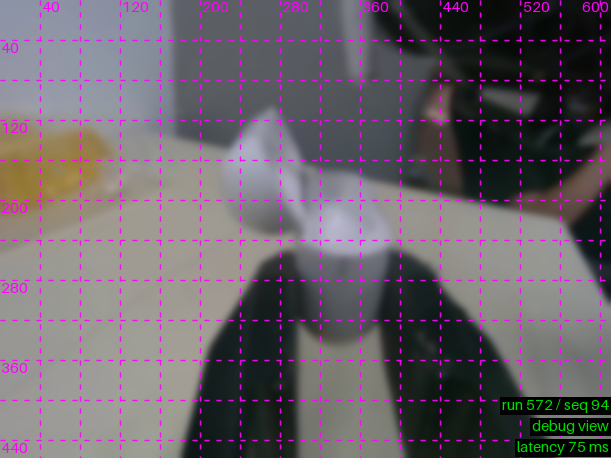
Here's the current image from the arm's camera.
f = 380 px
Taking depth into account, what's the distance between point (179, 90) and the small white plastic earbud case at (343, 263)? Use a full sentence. Taking depth into account, point (179, 90) and the small white plastic earbud case at (343, 263) are 86.4 cm apart.
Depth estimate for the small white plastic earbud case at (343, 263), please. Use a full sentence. From the lens, the small white plastic earbud case at (343, 263) is about 7.3 cm away.
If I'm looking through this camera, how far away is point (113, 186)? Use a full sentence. Seen from the camera, point (113, 186) lies at a depth of 46.6 cm.
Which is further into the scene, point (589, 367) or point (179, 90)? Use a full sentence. Of point (589, 367) and point (179, 90), the one with the larger depth is point (179, 90).
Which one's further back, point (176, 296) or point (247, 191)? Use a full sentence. Seen from the camera, of point (176, 296) and point (247, 191) the further one is point (176, 296).
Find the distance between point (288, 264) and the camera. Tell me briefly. From the lens, point (288, 264) is about 8.3 cm away.
